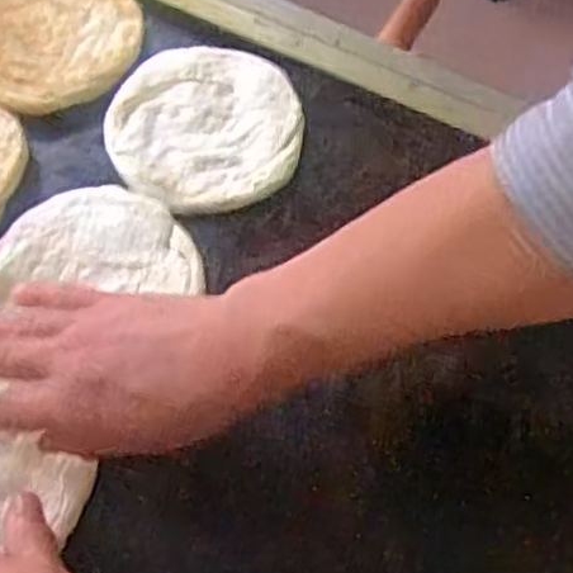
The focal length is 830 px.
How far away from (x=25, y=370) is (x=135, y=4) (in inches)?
12.41

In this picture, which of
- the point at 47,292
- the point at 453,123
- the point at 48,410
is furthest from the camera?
the point at 453,123

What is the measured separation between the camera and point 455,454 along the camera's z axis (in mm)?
521

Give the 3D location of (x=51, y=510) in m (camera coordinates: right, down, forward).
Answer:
(-0.128, 0.122, 0.456)

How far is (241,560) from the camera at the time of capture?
50.4 cm

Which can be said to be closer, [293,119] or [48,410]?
[48,410]

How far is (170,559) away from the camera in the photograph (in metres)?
0.496

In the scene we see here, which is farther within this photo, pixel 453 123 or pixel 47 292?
pixel 453 123

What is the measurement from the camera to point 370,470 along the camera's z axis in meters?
0.523

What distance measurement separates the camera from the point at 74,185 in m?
0.569

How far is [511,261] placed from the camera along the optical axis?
1.086 feet

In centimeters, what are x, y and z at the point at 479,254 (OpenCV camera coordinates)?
(7.9, -1.3, 33.4)

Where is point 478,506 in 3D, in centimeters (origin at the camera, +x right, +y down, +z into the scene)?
(12.2, 14.0, 51.4)

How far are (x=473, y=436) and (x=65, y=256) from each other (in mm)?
281

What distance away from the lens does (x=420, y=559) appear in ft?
1.672

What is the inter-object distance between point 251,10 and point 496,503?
0.391 m

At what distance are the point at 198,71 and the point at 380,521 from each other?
0.332 m

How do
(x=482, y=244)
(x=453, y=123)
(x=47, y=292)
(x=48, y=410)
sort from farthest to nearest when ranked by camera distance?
(x=453, y=123) > (x=47, y=292) > (x=48, y=410) > (x=482, y=244)

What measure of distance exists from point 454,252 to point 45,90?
0.355m

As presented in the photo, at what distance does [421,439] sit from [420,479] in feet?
0.085

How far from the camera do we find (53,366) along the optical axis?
1.343ft

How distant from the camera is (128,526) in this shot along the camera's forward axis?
1.623ft
